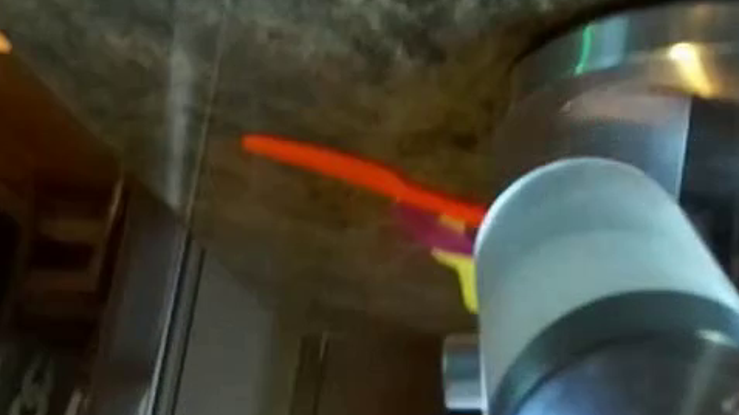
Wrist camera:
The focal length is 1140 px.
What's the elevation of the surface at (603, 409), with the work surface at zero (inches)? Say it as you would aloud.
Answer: seven inches
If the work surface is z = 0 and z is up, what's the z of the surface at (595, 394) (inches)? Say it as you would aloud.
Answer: seven inches
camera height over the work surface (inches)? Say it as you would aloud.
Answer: eight inches
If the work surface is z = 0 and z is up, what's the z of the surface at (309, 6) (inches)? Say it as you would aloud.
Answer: zero inches
